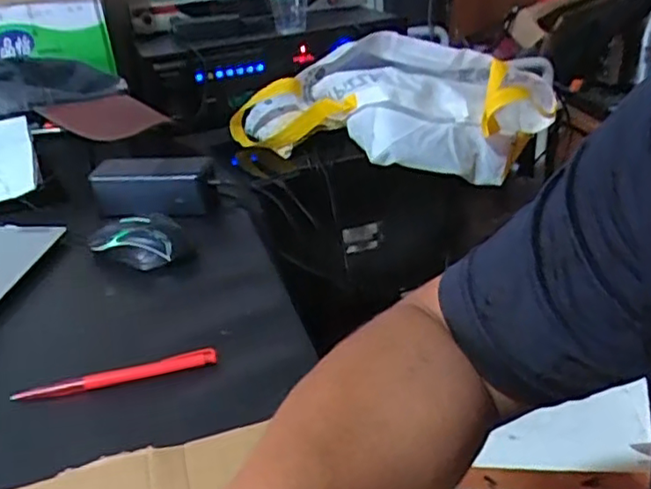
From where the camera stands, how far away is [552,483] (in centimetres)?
77.2

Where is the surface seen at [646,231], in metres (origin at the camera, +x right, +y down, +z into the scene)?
(0.148, -0.006, 0.295)

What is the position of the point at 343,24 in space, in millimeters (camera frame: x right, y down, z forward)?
(33, -398, 1153)

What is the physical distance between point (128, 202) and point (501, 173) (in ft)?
1.64

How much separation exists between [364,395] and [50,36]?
87.3cm

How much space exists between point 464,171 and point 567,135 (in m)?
0.40

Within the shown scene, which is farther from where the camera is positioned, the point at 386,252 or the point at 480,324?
the point at 386,252

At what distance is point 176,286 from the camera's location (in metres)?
0.57

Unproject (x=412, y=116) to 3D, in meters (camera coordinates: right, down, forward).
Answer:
(0.114, -0.168, 0.839)

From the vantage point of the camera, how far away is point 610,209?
31.2 cm

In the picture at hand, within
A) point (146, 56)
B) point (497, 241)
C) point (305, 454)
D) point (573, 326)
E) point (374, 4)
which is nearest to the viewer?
point (305, 454)

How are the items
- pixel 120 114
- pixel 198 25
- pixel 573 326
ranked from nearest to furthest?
1. pixel 573 326
2. pixel 120 114
3. pixel 198 25

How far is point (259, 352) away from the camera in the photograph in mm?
467

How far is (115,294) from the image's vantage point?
1.834 feet

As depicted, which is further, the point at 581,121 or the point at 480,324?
the point at 581,121

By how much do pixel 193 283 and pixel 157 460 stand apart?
0.21m

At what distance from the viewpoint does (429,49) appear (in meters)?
0.88

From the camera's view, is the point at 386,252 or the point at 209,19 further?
the point at 209,19

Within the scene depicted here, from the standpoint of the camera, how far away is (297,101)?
893mm

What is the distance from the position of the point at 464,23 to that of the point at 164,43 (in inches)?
27.78

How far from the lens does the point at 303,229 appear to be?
81.2 centimetres

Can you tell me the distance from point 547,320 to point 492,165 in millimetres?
552

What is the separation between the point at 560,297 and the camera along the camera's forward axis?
33.8 cm
